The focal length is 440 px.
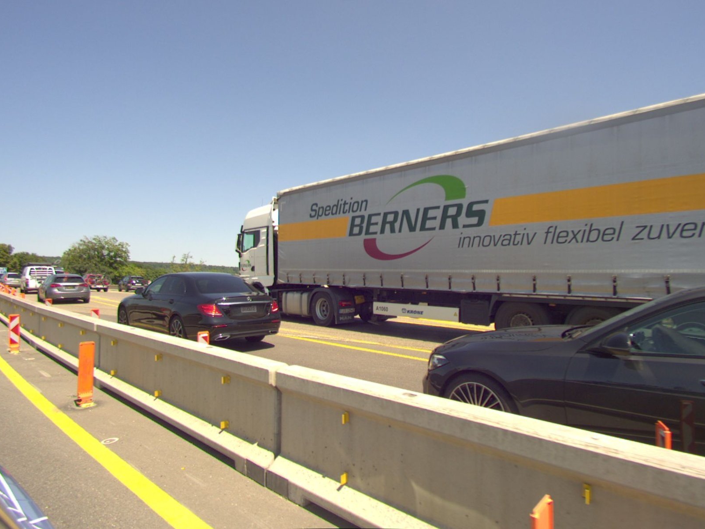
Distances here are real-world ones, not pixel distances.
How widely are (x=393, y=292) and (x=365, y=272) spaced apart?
35.8 inches

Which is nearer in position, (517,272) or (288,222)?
(517,272)

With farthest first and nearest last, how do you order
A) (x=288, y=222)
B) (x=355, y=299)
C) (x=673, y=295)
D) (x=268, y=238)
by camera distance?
(x=268, y=238), (x=288, y=222), (x=355, y=299), (x=673, y=295)

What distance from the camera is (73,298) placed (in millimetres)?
20496

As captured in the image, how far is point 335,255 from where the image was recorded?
11816mm

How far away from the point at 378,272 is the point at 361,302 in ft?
4.02

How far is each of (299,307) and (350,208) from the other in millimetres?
2851

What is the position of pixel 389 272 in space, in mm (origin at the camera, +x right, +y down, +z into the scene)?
(872, 181, 10451)

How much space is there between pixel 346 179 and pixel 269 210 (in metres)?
4.10

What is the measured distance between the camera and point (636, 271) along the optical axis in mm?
6849

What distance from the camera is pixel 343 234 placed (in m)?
11.6

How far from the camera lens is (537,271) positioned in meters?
7.93

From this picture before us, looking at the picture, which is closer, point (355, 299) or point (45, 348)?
point (45, 348)

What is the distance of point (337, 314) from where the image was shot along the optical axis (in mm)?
12130

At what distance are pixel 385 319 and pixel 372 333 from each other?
71.3 inches

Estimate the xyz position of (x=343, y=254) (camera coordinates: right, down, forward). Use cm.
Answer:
(-23, -25, 1158)

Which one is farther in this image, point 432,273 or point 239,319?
point 432,273

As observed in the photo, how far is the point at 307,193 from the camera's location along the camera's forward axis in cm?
1275

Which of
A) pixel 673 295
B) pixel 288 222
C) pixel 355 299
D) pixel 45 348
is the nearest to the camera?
pixel 673 295

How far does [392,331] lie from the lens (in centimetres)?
1190

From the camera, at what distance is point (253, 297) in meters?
8.07

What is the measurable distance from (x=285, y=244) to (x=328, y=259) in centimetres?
289

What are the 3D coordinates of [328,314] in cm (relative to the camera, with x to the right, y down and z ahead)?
(-68, 135, 1219)
